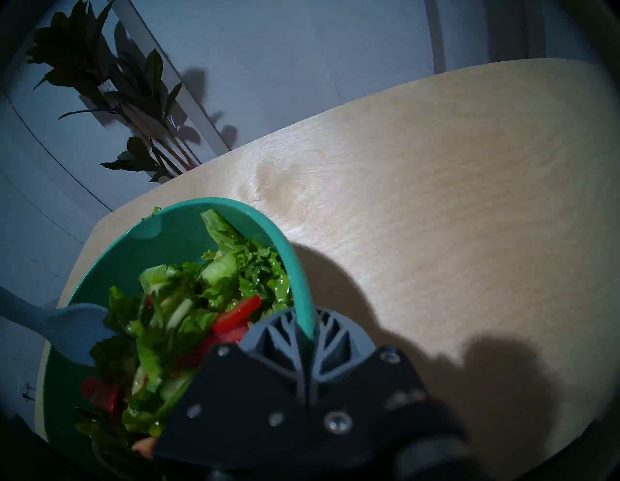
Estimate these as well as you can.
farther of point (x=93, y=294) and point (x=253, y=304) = point (x=93, y=294)
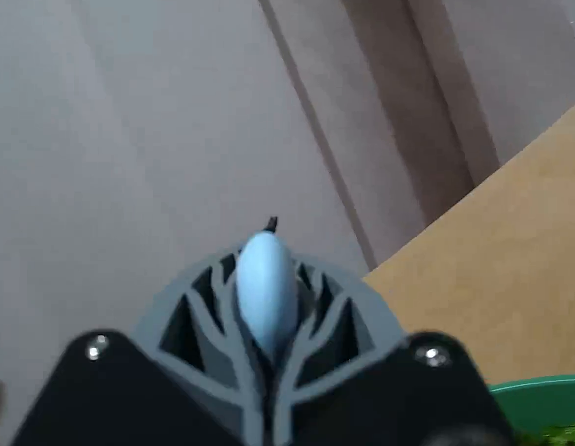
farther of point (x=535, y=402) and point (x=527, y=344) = point (x=527, y=344)
